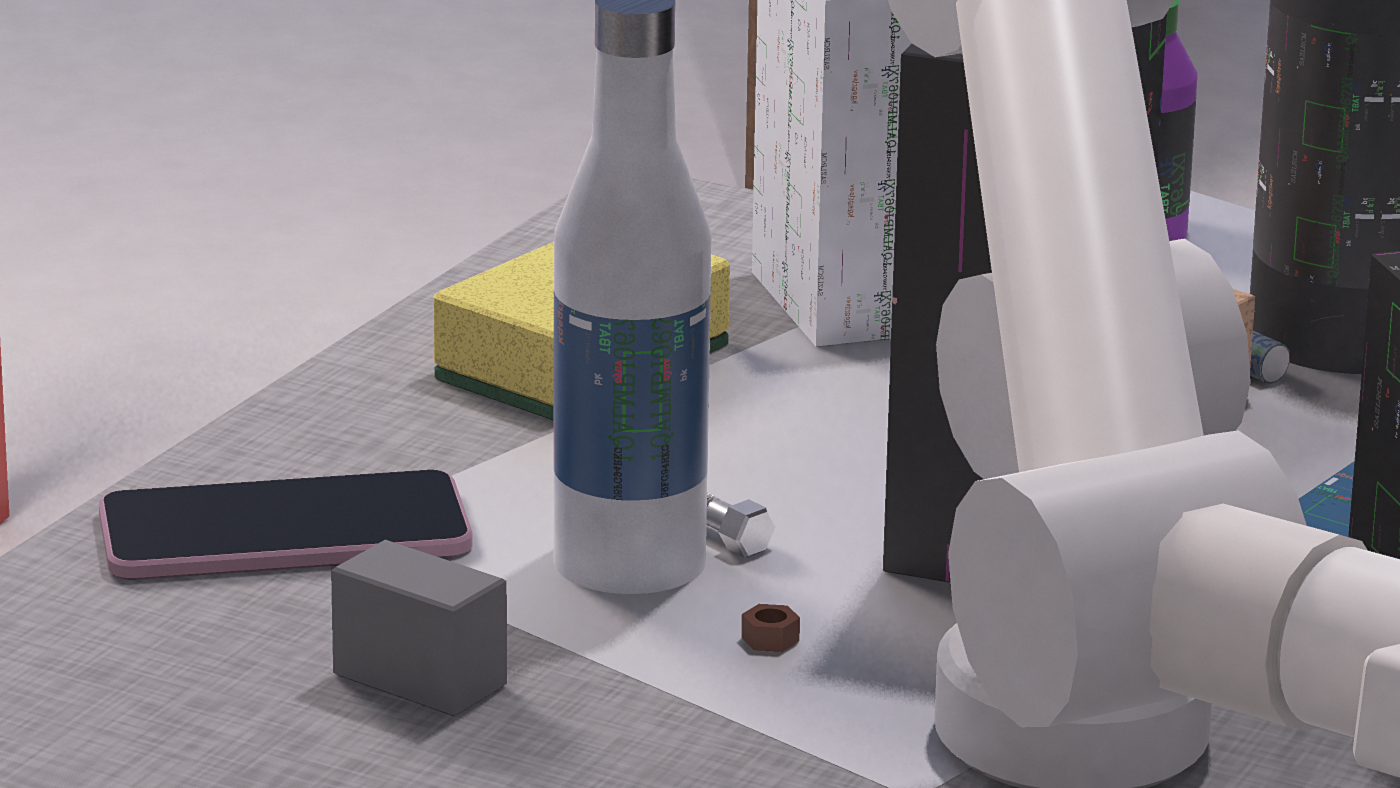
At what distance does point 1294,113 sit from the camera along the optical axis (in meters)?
1.89

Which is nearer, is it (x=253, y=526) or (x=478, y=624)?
(x=478, y=624)

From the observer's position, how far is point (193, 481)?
1.80 m

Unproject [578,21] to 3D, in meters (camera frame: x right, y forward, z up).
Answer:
(-0.118, 4.281, 0.360)

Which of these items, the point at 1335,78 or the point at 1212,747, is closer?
the point at 1212,747

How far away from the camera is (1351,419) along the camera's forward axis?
1.88 metres

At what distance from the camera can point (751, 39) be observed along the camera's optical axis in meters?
3.77

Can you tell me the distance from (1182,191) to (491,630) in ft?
1.81

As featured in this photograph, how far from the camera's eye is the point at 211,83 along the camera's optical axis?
4103 millimetres

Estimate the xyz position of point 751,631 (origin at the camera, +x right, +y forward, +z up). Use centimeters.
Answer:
(1.9, 166.9, -9.0)

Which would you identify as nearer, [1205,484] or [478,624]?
[1205,484]

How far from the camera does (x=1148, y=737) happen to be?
1.56 m

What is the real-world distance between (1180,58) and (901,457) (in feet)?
1.27

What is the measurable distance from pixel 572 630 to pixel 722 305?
11.13 inches

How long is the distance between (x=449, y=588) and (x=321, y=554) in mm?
127

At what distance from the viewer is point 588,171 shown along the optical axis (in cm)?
166.4

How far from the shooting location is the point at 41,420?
11.145 feet
